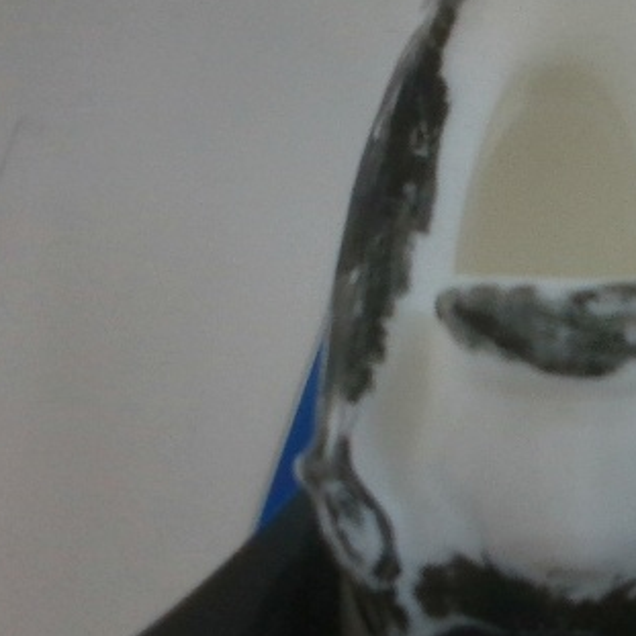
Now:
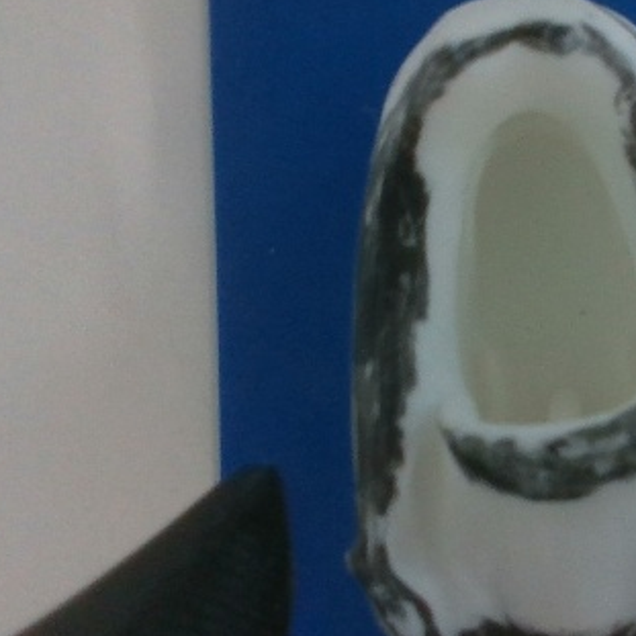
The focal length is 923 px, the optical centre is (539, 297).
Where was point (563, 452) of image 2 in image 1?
moved
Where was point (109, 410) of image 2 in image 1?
[247, 306]
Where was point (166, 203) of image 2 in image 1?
[342, 177]
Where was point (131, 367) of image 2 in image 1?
[274, 282]
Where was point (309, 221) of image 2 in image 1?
hidden
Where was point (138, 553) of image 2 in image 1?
on the gripper
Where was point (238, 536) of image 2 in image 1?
on the gripper
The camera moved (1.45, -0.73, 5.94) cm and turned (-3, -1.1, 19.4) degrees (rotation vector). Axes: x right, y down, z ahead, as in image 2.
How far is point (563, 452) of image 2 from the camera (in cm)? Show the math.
Match in image 1: it moved, so can't triangulate
Estimated depth ≈ 9.9 cm
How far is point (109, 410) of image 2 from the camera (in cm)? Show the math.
Match in image 1: (247, 306)
Lens distortion: small
Without the rotation = (247, 306) rotated by (3, 1.1, -19.4) degrees = (278, 351)
Disparity in x = 278 - 109 = 169 px
Pixels from centre = 278 - 539 = -261 px
Depth = (focal length · move right - pixels from centre · move ahead) / disparity = (923 · 1.45 - (-261) · 5.94) / 169 = (1338.35 - (-1550.34)) / 169 = 2888.69 / 169 = 17.1 cm
